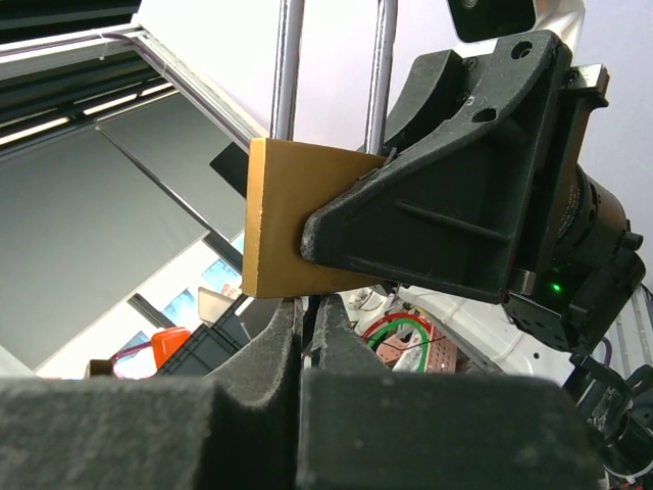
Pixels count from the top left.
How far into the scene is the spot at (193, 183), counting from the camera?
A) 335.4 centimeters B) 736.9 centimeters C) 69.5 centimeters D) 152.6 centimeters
A)

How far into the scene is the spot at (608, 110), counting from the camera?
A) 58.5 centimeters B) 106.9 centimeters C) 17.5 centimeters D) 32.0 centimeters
A)

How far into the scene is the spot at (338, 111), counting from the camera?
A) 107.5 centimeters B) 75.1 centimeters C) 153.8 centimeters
B)

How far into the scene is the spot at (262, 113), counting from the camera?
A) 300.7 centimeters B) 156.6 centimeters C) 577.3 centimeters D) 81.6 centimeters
D)

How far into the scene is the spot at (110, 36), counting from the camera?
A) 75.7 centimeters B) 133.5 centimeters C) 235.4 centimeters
A)

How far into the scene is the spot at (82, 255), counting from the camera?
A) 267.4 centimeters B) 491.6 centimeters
A)

